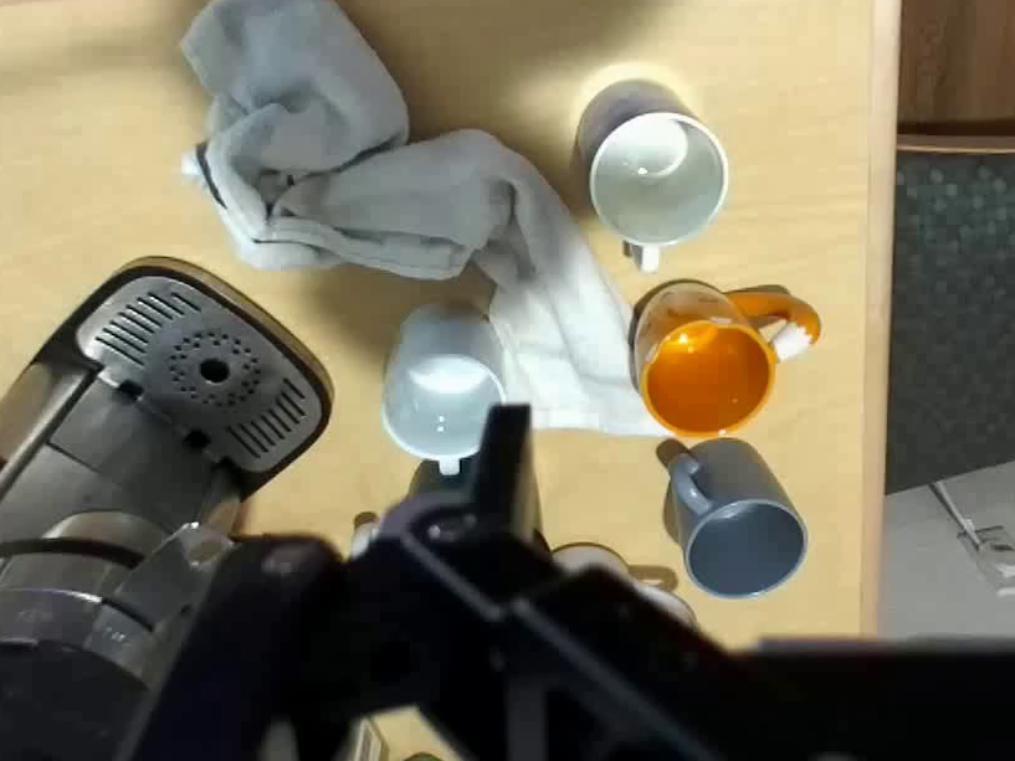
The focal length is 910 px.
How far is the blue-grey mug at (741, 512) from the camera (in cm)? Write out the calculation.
Physical size ~ 8.7 cm
Endpoints: (677, 542), (786, 493)
Apparent size = sqrt((786 - 677)**2 + (542 - 493)**2) = 120 px
Distance from the camera = focal length * physical size / apparent size = 910 * 8.7 / 120 = 66.0 cm
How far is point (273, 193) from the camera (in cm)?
52.8
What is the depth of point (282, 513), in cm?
69.2
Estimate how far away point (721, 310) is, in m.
0.576
